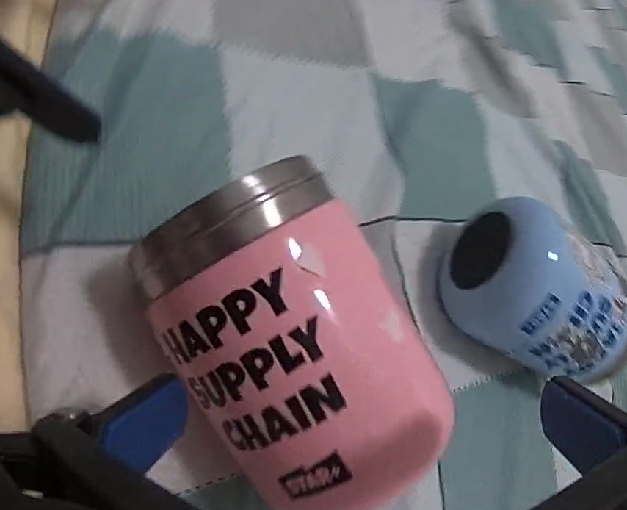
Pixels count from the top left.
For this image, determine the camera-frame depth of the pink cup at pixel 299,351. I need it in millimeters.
Around 159 millimeters.
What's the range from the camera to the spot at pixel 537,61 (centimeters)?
47.9 centimeters, roughly.
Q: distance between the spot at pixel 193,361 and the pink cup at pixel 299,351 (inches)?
About 1.4 inches.
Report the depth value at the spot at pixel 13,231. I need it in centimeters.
The spot at pixel 13,231 sits about 18.1 centimeters away.
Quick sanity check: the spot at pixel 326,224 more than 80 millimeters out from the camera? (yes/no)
Yes.
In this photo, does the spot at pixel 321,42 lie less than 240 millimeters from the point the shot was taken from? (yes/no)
No.
